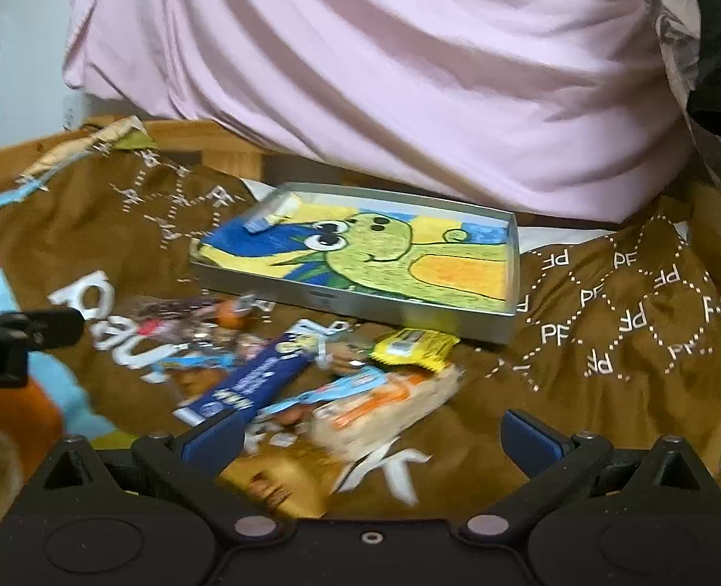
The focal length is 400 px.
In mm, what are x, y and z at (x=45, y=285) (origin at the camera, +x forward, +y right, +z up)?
(305, -316, 13)

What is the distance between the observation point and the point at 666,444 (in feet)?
0.230

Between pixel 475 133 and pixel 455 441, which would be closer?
pixel 455 441

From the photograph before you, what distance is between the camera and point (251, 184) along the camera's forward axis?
1.972ft

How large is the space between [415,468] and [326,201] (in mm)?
462

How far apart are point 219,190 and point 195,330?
27.6cm

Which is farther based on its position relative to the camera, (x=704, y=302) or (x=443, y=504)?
(x=704, y=302)

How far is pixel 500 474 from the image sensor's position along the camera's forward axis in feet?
0.680

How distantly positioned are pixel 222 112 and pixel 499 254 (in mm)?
488

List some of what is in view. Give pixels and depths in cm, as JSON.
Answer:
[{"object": "dark blue bar", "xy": [249, 383], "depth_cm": 28.4}, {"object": "patterned blanket", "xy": [634, 322], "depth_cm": 33.3}, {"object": "yellow packet", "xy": [413, 348], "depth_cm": 29.2}, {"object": "gold wrapper", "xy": [273, 481], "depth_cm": 18.9}, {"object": "orange-and-white bar", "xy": [395, 407], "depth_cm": 25.7}, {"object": "shallow metal tray", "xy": [352, 306], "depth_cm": 38.1}]

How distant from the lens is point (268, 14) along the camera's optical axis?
48.6 cm

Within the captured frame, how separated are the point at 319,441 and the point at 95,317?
10.20 inches

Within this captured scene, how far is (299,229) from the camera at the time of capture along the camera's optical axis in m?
0.548

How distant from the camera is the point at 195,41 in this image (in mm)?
565

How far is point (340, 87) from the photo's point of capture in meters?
0.510

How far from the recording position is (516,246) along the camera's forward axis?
17.85 inches

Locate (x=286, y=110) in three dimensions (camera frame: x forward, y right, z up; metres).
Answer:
(0.555, -0.114, 0.279)

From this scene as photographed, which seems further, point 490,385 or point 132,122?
point 132,122
